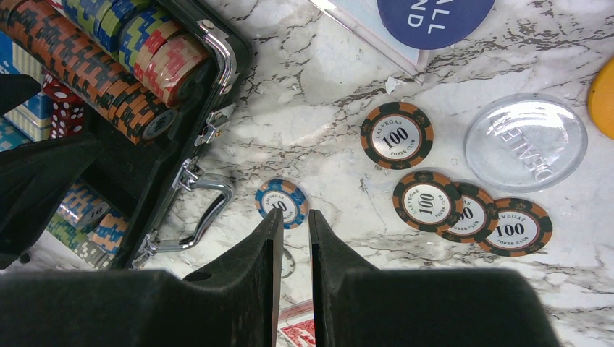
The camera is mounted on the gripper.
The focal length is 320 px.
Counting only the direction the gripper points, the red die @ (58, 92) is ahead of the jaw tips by 10.8 centimeters.
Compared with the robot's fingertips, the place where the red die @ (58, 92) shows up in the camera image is higher.
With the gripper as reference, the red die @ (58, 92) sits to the left.
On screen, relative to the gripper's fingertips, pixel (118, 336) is lower.
